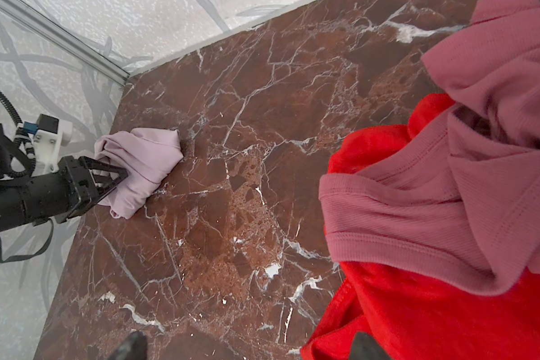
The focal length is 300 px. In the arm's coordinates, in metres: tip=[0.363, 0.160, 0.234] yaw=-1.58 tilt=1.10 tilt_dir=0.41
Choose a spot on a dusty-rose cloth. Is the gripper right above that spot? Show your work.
Dusty-rose cloth: at (539, 179)
Where the gripper would land: (408, 342)
Gap right in the image ≈ 0.102 m
Gap up in the image ≈ 0.073 m
Image right, in the arm's axes = (cos(yaw), sin(yaw)) = (cos(-1.58), sin(-1.58)) = (-0.009, -1.000)
Image up, in the arm's axes = (-sin(yaw), cos(yaw)) = (1.000, -0.009)
Move = gap right × image right + gap up × image up = 0.102 × (-0.009, -1.000) + 0.073 × (1.000, -0.009) = (0.072, -0.103) m
Target = tip + move = (0.363, 0.160) + (0.072, -0.103) = (0.435, 0.057) m
Length of the move = √(0.072² + (-0.103)²) = 0.126 m
Lined up (within 0.02 m)? 0.126 ≥ 0.02, so no
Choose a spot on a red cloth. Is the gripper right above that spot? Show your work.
Red cloth: at (506, 357)
Where the gripper would land: (408, 342)
Gap right in the image ≈ 0.062 m
Gap up in the image ≈ -0.007 m
Image right, in the arm's axes = (cos(yaw), sin(yaw)) = (cos(-1.58), sin(-1.58)) = (-0.009, -1.000)
Image up, in the arm's axes = (-sin(yaw), cos(yaw)) = (1.000, -0.009)
Move = gap right × image right + gap up × image up = 0.062 × (-0.009, -1.000) + (-0.007) × (1.000, -0.009) = (-0.008, -0.062) m
Target = tip + move = (0.363, 0.160) + (-0.008, -0.062) = (0.355, 0.098) m
Length of the move = √((-0.008)² + (-0.062)²) = 0.063 m
Lined up (within 0.02 m)? 0.063 ≥ 0.02, so no
